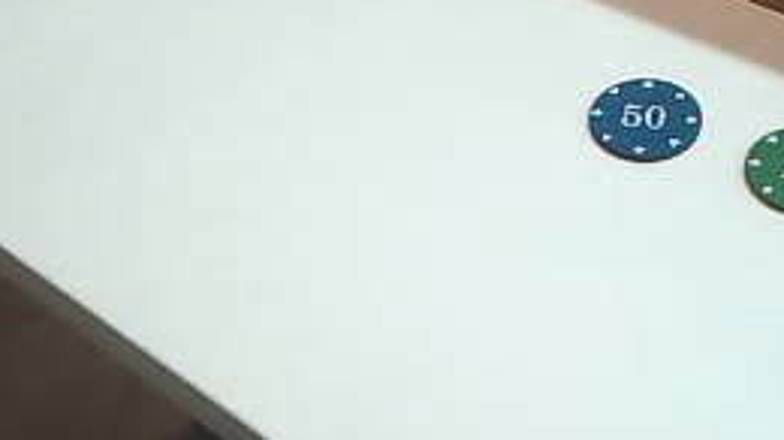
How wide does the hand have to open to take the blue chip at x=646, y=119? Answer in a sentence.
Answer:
The real-world width of the blue chip at x=646, y=119 is close to 0.038 m.
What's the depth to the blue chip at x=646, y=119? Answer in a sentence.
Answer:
In this image, the depth of the blue chip at x=646, y=119 is roughly 0.476 m.
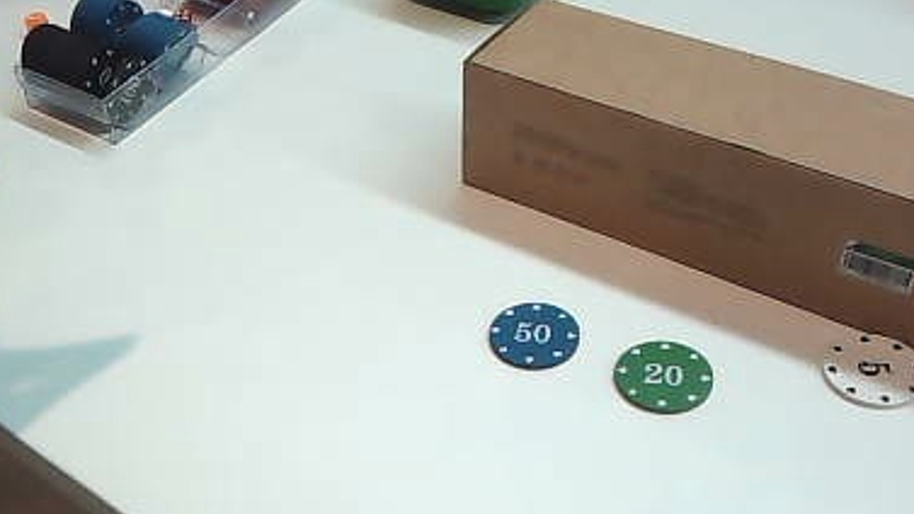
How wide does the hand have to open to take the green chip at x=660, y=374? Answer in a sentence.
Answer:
The real-world width of the green chip at x=660, y=374 is close to 0.037 m.
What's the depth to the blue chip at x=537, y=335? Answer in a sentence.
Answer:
In this image, the depth of the blue chip at x=537, y=335 is roughly 0.475 m.
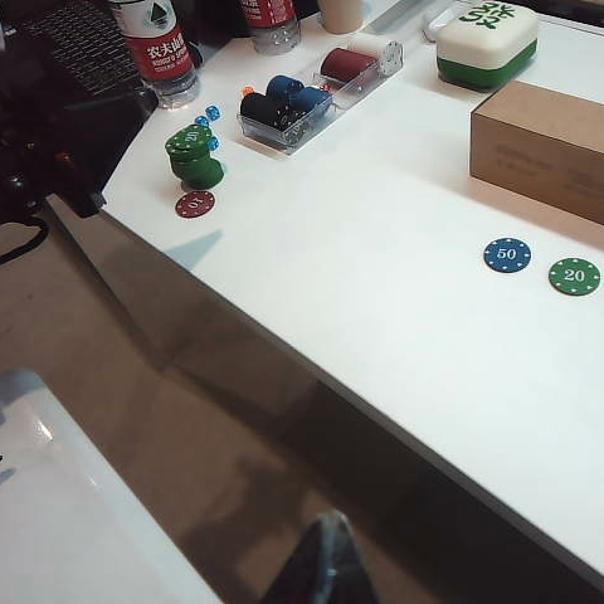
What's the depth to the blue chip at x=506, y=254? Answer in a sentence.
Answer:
In this image, the depth of the blue chip at x=506, y=254 is roughly 0.476 m.
